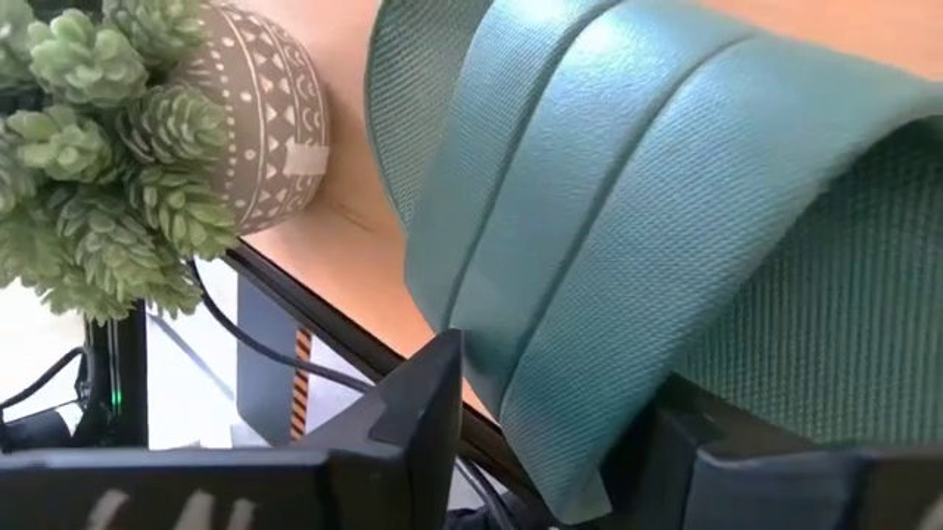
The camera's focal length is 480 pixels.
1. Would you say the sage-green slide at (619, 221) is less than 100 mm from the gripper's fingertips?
Yes
